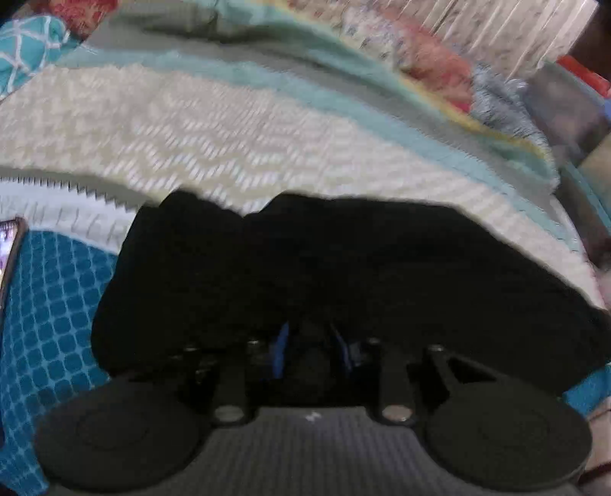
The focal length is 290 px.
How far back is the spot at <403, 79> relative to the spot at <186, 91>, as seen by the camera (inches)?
The spot at <403, 79> is farther by 8.1 in.
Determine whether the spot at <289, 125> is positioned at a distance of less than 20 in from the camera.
Yes
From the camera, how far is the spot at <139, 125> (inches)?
Estimated at 8.7 in.
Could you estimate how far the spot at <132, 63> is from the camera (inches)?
Looks like 11.6 in.
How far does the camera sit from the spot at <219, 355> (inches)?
The depth is 3.5 in.
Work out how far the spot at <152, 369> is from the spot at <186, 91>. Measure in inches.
My estimate is 13.7 in.
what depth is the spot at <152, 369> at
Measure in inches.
It's 2.9 in away.
